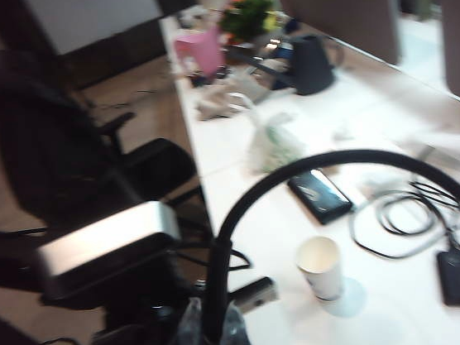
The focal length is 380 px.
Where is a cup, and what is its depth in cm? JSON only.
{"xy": [318, 254], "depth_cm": 62.0}
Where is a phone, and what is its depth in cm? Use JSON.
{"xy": [327, 203], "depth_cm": 78.6}
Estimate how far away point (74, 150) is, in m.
1.473
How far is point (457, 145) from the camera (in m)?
0.744
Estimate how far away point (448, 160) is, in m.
0.809
